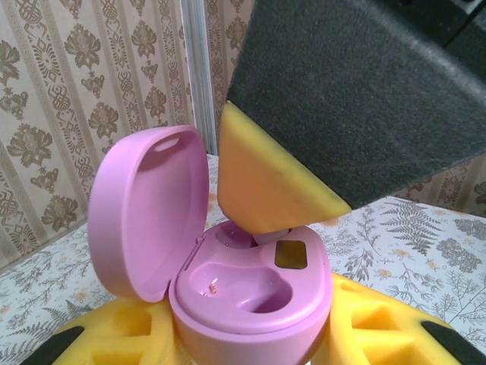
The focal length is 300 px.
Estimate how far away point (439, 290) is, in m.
0.397
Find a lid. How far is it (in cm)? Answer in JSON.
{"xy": [147, 214], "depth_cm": 7.9}
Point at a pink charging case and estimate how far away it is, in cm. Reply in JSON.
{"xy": [250, 303], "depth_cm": 7.2}
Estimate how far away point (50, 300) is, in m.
0.406
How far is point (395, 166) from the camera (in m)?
0.055
